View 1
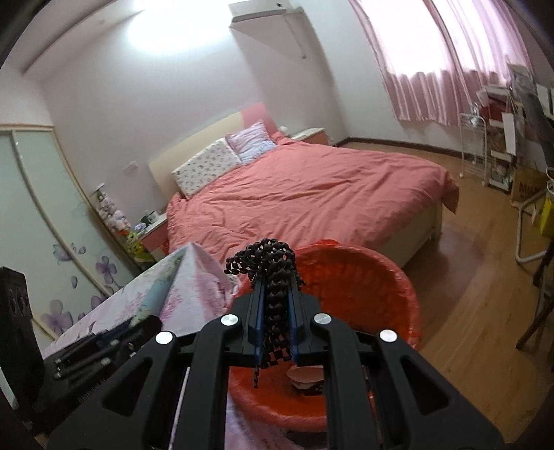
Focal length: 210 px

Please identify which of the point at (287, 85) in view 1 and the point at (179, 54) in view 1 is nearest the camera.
the point at (179, 54) in view 1
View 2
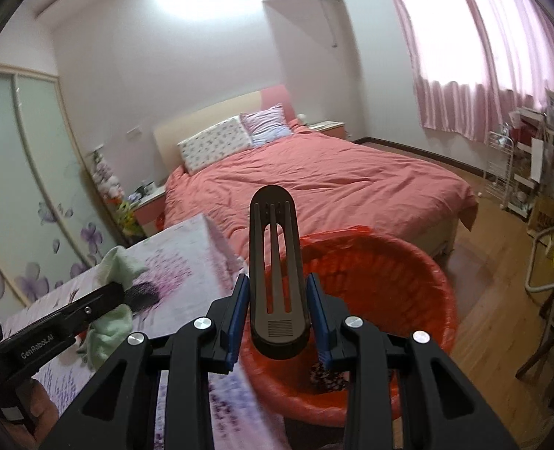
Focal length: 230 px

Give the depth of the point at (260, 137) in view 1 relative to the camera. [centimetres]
about 217.8cm
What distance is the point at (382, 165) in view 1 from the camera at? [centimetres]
about 97.3cm
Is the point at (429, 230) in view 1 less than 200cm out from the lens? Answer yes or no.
yes
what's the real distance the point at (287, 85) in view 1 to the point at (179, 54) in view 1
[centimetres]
about 140.2cm
